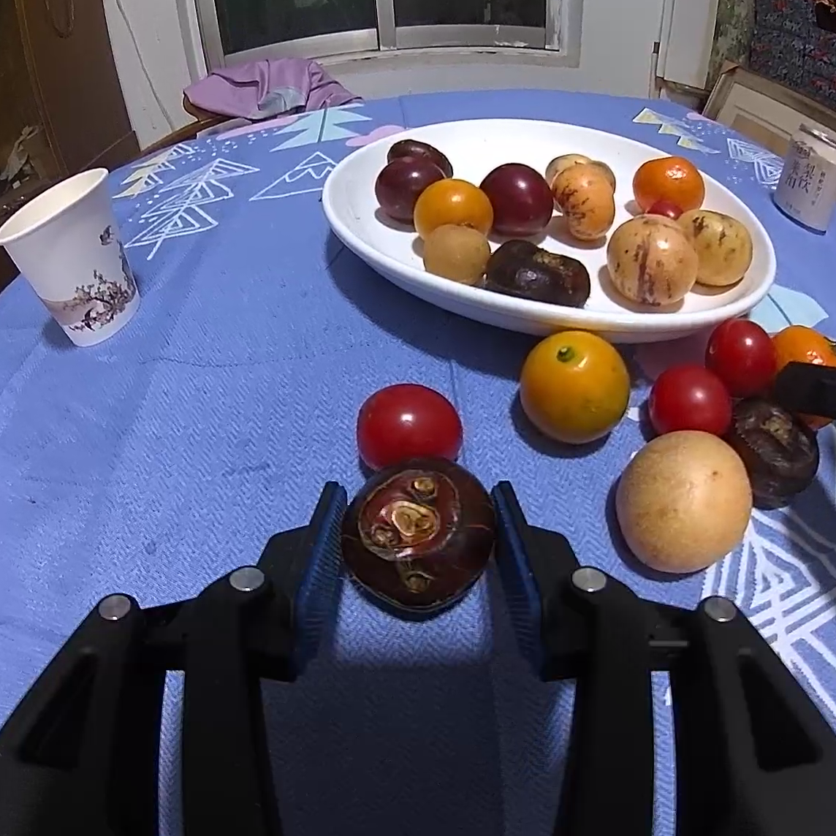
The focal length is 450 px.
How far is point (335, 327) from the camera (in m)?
0.198
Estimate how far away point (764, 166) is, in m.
0.359
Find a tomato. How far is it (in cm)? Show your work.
Location: (409, 425)
Opposite edges: (356, 431), (460, 417)
Span in pixels = √((460 − 356)² + (431 − 417)²) = 105 px
Physical span ≈ 3.1 cm
Depth = focal length × physical span ÷ span in pixels = 450 × 3.1 ÷ 105 = 13.3 cm
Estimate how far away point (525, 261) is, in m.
0.168
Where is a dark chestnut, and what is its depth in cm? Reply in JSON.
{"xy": [418, 535], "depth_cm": 10.2}
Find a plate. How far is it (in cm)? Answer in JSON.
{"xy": [745, 297], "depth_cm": 14.5}
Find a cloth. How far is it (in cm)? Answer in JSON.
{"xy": [204, 414], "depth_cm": 16.8}
